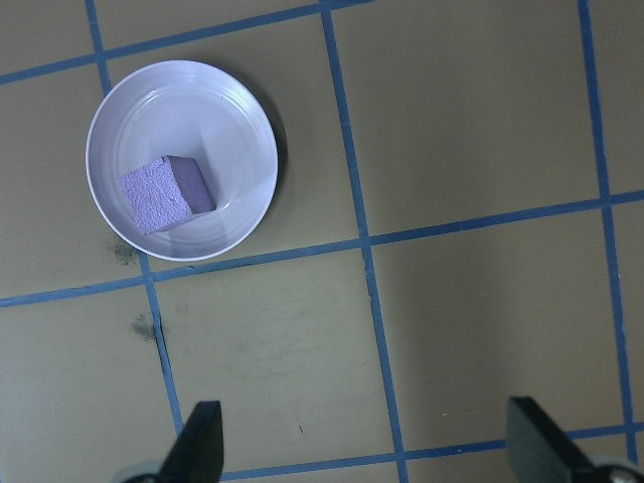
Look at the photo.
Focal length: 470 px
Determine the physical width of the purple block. 7.5 centimeters
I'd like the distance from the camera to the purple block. 42.4 centimeters
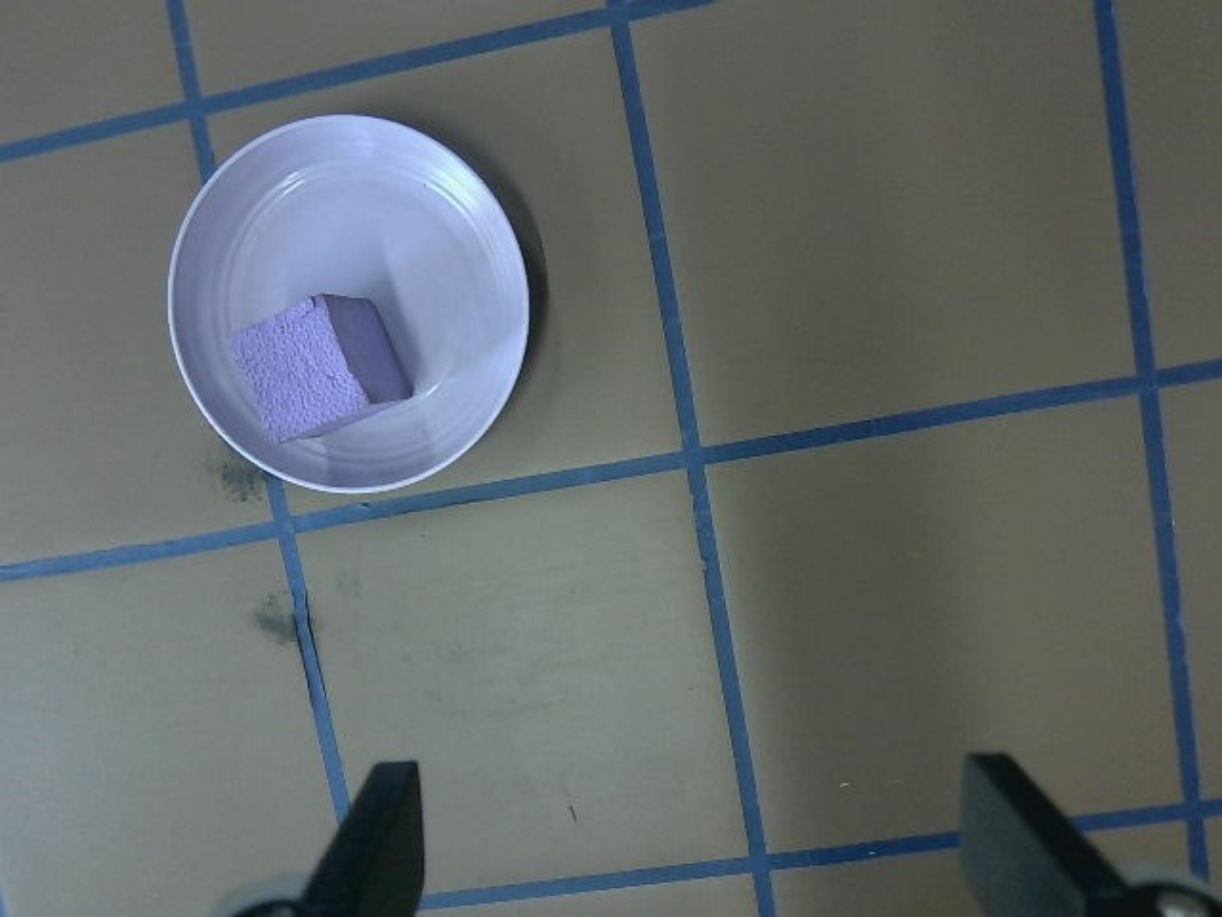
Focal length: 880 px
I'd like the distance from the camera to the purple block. 42.7 centimeters
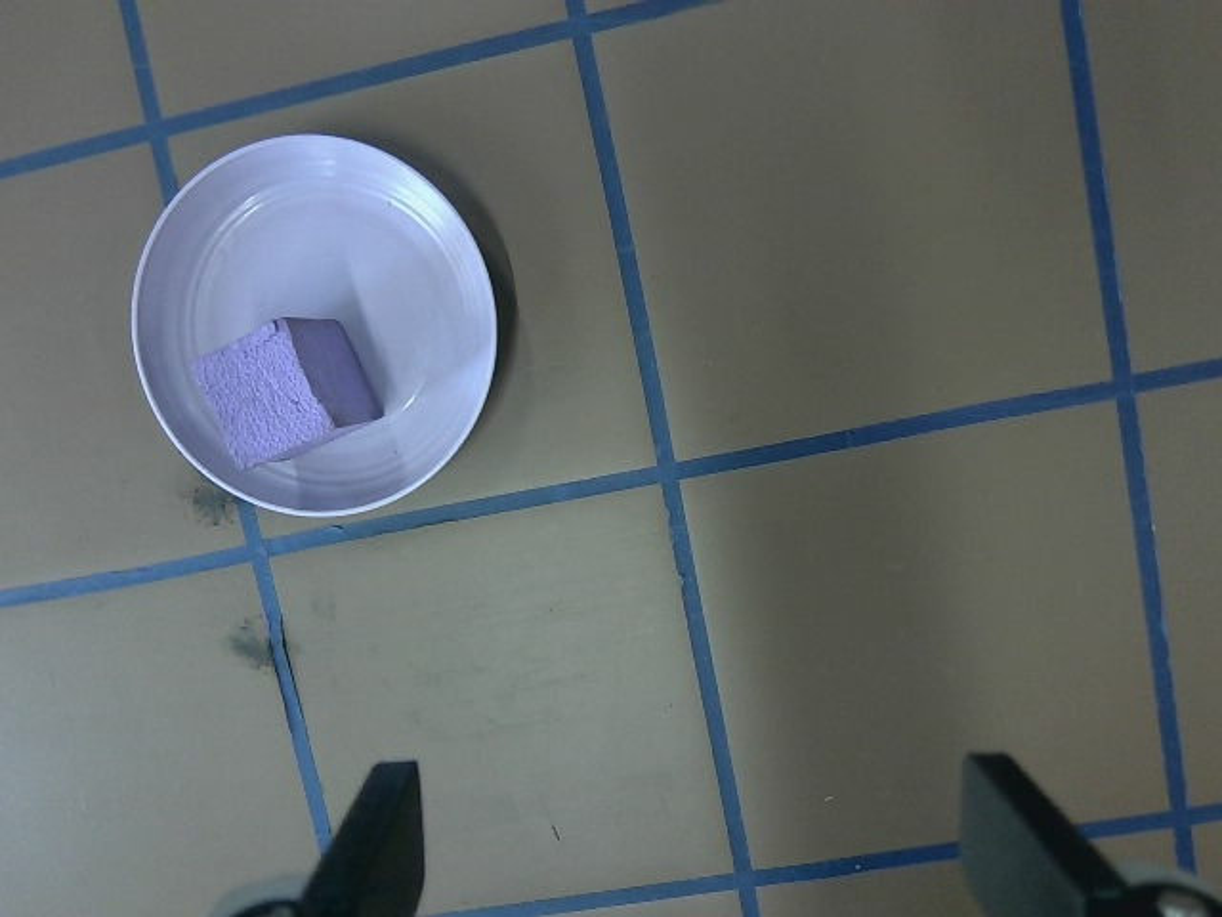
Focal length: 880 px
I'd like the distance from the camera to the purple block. 42.1 centimeters
